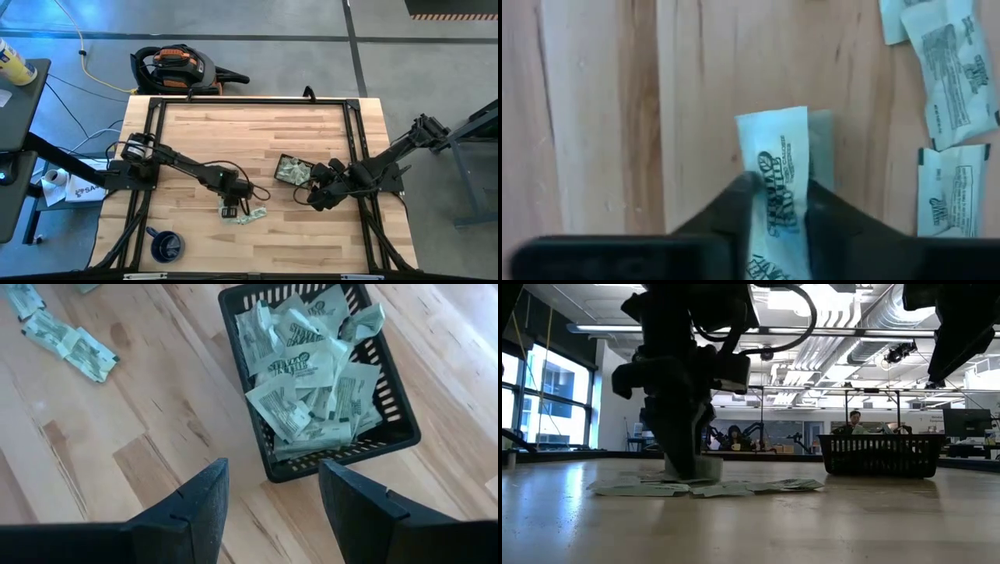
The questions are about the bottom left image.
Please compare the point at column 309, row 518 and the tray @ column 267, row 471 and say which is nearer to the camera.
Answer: That's the tray @ column 267, row 471.
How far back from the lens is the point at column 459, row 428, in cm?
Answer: Looks like 23.0 centimeters.
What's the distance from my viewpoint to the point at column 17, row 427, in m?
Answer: The camera is 0.248 meters from the point at column 17, row 427.
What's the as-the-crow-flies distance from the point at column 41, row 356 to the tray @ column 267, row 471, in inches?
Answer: Best guess: 10.3 inches.
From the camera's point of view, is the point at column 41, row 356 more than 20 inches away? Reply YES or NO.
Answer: NO
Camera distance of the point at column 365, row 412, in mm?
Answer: About 203 millimeters from the camera.
